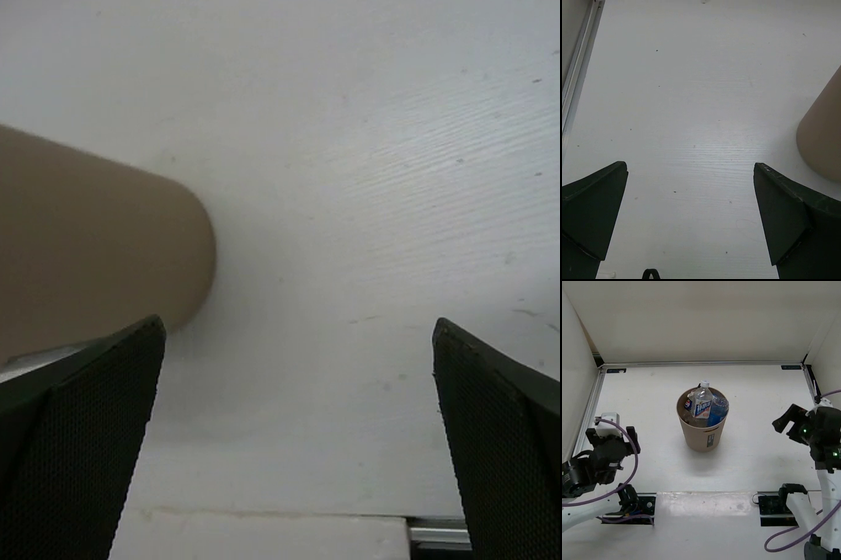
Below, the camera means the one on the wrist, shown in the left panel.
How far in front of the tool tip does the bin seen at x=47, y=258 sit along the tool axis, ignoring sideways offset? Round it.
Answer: 12cm.
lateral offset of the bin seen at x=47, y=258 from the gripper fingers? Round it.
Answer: 17cm to the left.
